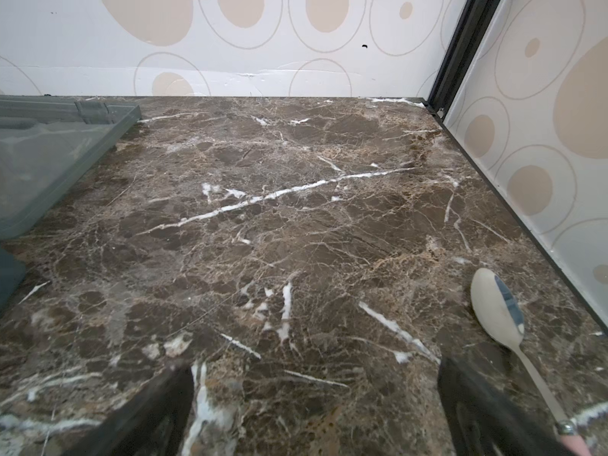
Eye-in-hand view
Taking 30 cm as the threshold, is pixel [366, 282] beyond it from the camera?
1. Yes
2. No
2.
Compute the depth difference, pixel [586, 157] minus pixel [189, 254].
1. 3.5 cm
2. 2.4 cm
1.
How far is pixel [14, 304] from where the picture was taken?
1. 17.9 cm
2. 39.2 cm
1.
Please report the distance between the lens and pixel [105, 406].
1. 9.4 cm
2. 14.7 cm
2.
What distance is pixel [200, 324] from the camera at?
1. 10.1 cm
2. 17.5 cm
3. 5.8 cm
2.
How much distance separates the camera from pixel [173, 193]?
1. 24.6 cm
2. 5.7 cm
3. 11.8 cm
1.
